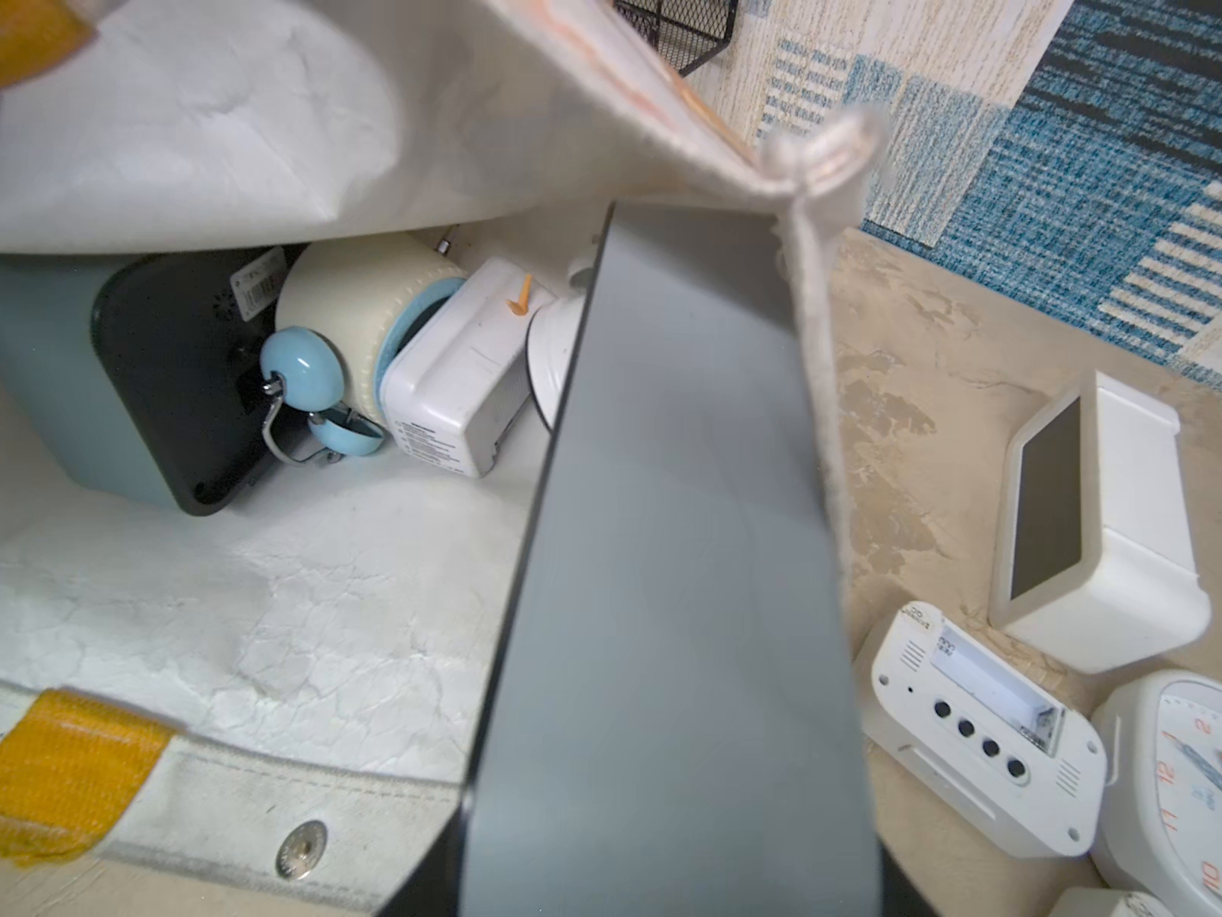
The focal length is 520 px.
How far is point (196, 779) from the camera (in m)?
0.18
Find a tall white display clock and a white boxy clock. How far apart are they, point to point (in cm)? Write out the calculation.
Tall white display clock: pixel (1099, 516), depth ≈ 22.1 cm
White boxy clock: pixel (463, 364), depth ≈ 22.9 cm
Offset in the image plane ≈ 28.3 cm
Depth offset = 22.9 − 22.1 = 0.8 cm
Distance = √(offset in the image plane² + depth offset²) = √(28.3² + 0.8²) = 28.3 cm
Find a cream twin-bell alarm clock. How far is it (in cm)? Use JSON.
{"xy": [353, 317], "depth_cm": 21.8}
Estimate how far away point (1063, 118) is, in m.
0.39
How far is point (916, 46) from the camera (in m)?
0.41
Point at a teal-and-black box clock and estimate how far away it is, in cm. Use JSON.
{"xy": [91, 373], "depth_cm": 16.0}
